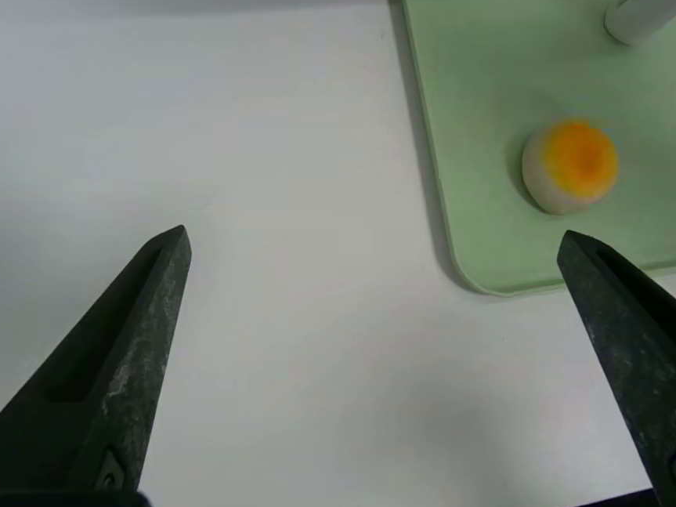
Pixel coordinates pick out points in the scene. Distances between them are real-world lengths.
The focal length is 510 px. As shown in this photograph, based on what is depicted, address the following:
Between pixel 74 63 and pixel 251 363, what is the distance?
224mm

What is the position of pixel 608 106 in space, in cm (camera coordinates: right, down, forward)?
(20.4, -11.1, 38.2)

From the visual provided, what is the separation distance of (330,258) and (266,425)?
11.1 centimetres

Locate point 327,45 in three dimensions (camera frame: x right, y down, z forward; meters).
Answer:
(-0.007, -0.146, 0.357)

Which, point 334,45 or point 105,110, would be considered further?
point 334,45

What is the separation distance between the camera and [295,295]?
1.051 feet

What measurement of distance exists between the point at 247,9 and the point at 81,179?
161mm

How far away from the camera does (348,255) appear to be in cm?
33.0

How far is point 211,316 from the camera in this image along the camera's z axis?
31.0cm

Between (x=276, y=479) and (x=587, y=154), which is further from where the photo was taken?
(x=587, y=154)

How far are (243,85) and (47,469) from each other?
311 mm

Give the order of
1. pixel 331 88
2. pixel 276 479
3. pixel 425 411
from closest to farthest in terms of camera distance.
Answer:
pixel 276 479 < pixel 425 411 < pixel 331 88

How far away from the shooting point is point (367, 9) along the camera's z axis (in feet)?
1.20

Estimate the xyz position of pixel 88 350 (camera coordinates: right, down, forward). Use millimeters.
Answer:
(-44, 17, 88)

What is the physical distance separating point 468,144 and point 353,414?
0.20m

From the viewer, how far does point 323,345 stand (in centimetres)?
31.7

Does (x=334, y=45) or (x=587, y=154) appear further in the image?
(x=334, y=45)

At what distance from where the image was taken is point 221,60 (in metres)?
0.34

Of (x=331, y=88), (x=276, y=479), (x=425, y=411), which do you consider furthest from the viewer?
(x=331, y=88)

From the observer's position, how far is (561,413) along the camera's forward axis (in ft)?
1.09

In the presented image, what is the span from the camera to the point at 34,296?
0.30 metres

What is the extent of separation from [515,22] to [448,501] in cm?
34.4

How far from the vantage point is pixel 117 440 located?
8.1cm
